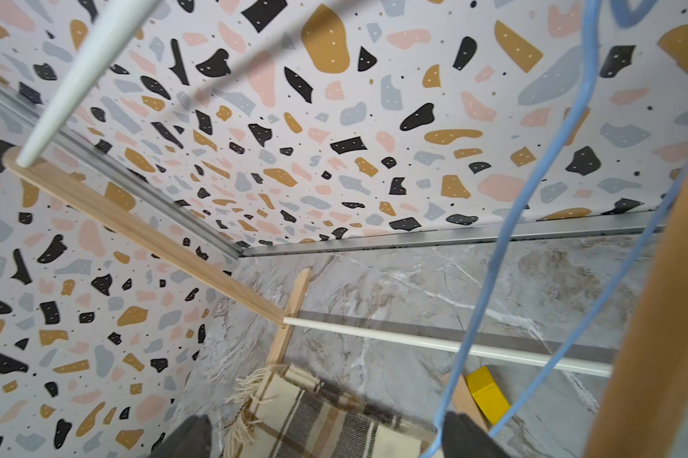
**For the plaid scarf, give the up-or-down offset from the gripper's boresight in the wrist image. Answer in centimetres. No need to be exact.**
33 down

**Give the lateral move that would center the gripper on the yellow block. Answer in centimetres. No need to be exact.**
18 right

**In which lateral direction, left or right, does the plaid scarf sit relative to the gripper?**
left

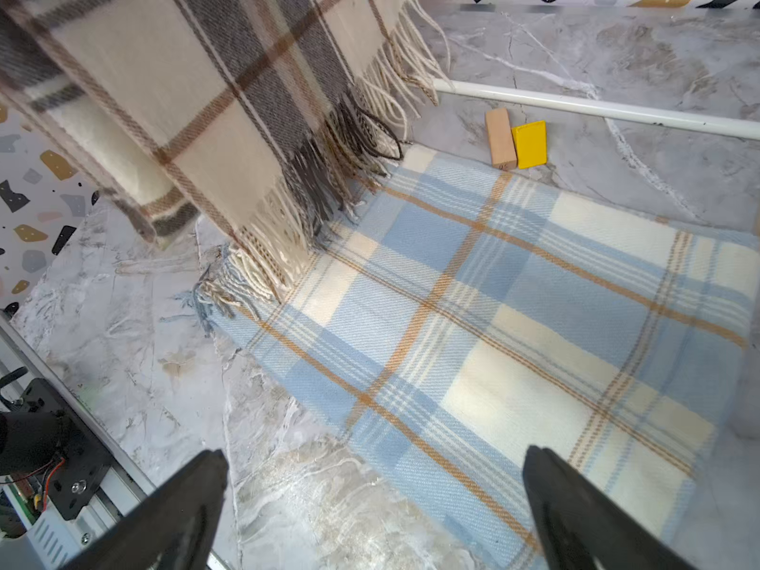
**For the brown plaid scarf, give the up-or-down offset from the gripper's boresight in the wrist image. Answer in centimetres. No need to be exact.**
9 up

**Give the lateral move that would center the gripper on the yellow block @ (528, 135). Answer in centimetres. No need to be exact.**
16 right

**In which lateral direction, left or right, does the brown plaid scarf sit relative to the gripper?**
left

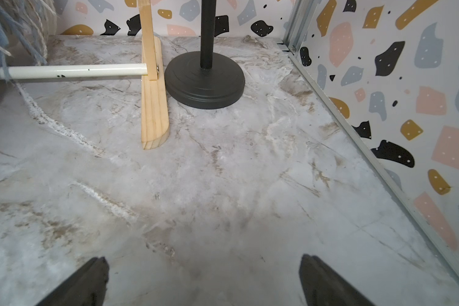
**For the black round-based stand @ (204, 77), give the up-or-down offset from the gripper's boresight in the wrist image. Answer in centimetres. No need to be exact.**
5 up

